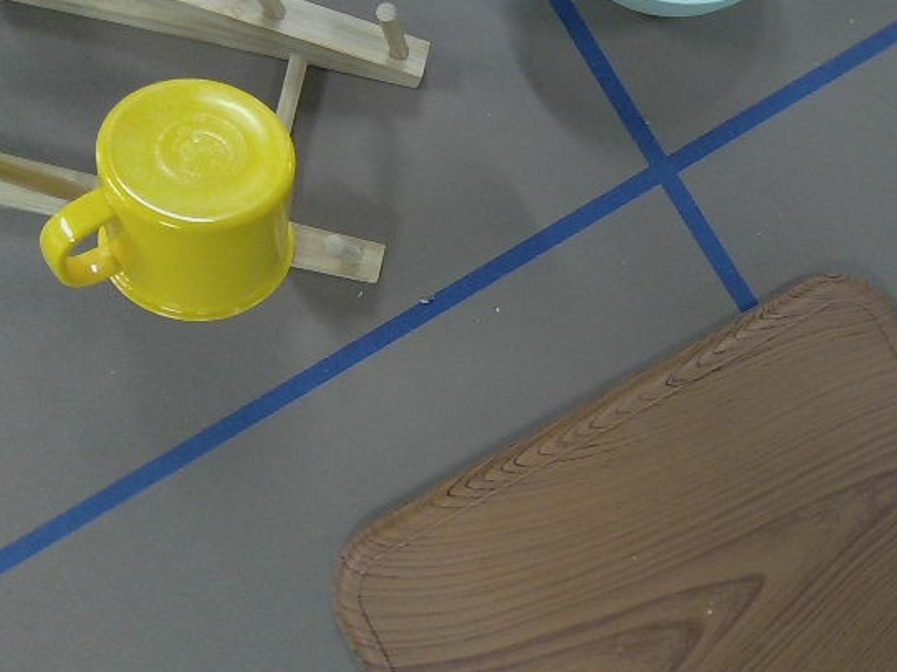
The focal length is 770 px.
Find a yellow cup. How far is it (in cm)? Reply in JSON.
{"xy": [189, 207], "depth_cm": 26.0}
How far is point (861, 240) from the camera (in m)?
0.383
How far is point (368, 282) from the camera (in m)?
0.370
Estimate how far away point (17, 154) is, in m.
0.366
